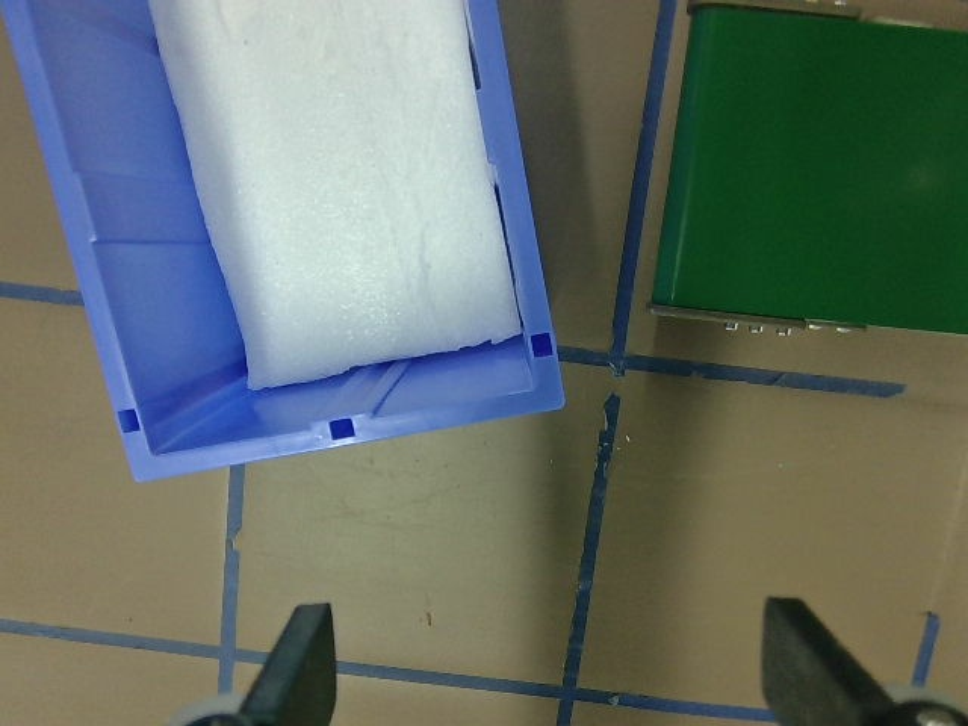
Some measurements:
- remaining stroke from the fingertips to the white foam: 26cm
- the white foam side relative to gripper (left/right): left
